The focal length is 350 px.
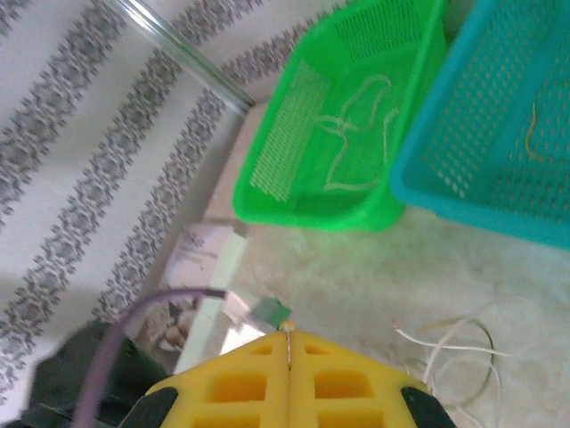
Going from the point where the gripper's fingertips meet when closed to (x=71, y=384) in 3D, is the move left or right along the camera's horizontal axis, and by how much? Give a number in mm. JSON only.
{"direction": "left", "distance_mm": 130}

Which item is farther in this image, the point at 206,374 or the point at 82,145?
the point at 82,145

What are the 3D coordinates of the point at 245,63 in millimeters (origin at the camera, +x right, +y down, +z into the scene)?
(-87, -337, 764)

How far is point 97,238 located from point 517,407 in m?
0.699

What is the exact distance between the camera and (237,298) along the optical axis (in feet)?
0.822

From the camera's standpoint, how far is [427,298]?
1.190 feet

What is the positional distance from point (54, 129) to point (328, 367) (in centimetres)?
72.9

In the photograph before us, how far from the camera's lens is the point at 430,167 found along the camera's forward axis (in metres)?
0.338

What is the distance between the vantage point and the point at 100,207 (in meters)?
0.688

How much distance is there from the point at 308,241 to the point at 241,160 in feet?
1.047

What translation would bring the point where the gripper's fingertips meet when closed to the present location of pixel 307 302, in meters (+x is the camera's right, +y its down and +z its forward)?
(0.029, 0.078, 0.374)

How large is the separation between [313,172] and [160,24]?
0.474m

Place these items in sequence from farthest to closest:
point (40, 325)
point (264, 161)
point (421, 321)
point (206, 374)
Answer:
1. point (40, 325)
2. point (264, 161)
3. point (421, 321)
4. point (206, 374)

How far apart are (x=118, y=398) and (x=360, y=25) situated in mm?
574

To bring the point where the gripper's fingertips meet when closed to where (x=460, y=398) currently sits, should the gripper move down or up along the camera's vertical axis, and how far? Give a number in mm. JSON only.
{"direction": "down", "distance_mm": 123}

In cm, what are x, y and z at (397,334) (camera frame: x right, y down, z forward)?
(11.8, 12.3, 36.7)

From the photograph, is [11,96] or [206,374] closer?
[206,374]

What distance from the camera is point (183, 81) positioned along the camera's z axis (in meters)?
0.793

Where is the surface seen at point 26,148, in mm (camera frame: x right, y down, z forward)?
(-451, -121, 603)

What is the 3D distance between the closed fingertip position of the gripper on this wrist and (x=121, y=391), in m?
0.173

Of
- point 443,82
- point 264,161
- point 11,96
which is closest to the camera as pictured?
point 443,82

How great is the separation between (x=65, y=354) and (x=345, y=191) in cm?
37.9

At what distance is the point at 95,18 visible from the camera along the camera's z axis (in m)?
0.664

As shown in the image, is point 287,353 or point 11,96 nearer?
point 287,353

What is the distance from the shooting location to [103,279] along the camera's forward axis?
2.289ft

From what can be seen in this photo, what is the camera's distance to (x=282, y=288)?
51.0 cm

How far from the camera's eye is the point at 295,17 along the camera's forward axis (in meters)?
0.605
